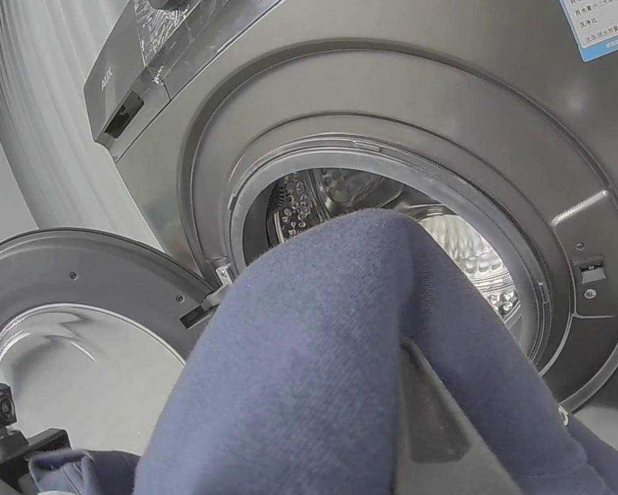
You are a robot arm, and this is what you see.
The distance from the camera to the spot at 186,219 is 15.9 inches.
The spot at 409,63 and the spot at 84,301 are 16.6 inches apart.
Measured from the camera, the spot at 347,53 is 7.3 inches away.
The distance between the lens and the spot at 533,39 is 4.7 inches.
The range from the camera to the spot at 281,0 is 6.9 inches.
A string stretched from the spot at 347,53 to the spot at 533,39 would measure 4.5 inches.
